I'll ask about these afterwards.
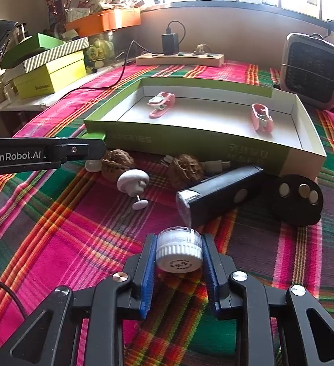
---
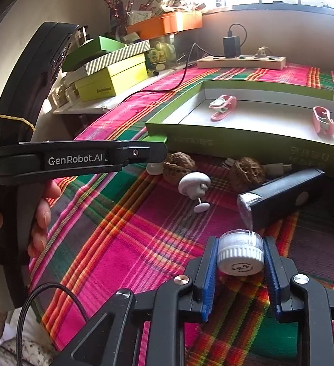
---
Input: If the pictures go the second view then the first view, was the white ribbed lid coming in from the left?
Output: no
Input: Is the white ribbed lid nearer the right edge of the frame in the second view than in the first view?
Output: yes
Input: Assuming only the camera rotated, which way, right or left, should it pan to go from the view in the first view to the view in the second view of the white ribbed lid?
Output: left
